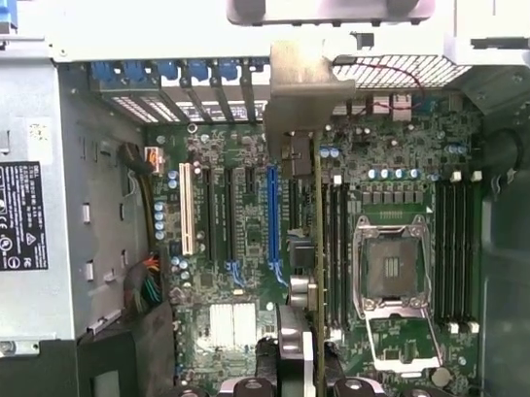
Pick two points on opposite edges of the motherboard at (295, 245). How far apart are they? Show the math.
True size ≈ 31.3 cm
Endpoints: (159, 245), (478, 245)
Size in the image = 478 − 159 = 319 px
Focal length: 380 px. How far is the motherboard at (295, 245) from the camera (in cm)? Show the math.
Distance = focal length × true size / size in the image = 380 × 31.3 / 319 = 37.3 cm
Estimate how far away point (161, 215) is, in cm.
36.3
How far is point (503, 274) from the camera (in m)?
0.344
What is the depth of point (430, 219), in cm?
37.6
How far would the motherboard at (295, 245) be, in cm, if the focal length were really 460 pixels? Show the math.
Distance = focal length × true size / size in the image = 460 × 31.3 / 319 = 45.1 cm
